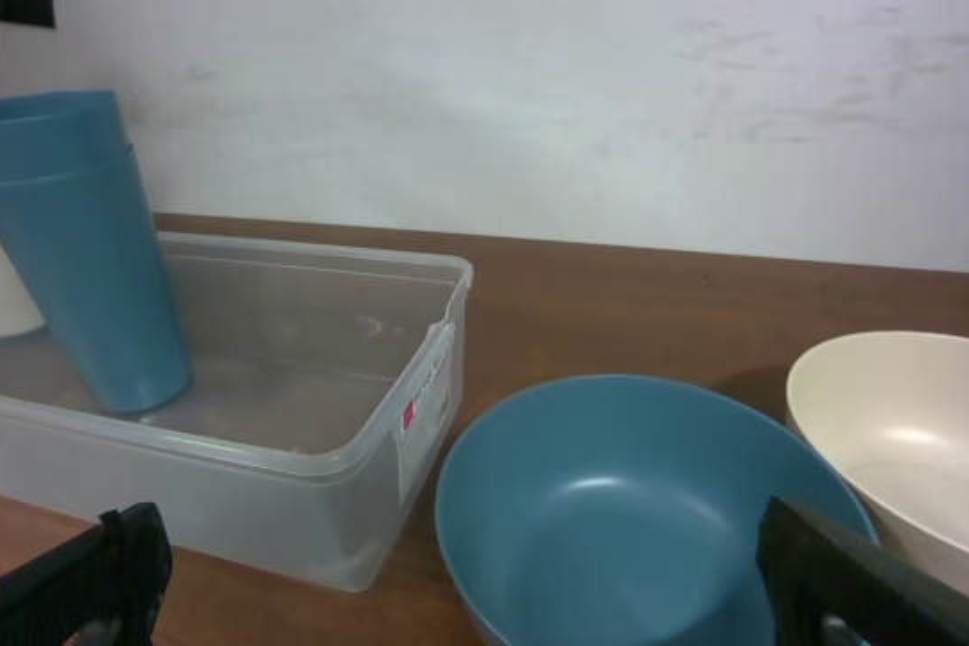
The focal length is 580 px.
Suppose a fan blew on the blue cup near (20, 137) from the side that faces the centre of the picture. Which way would it get pushed, right or left?
(a) right
(b) left
=> b
Is a right pan the correct fix for the blue cup near (20, 137) being off-centre?
(a) no
(b) yes
=> a
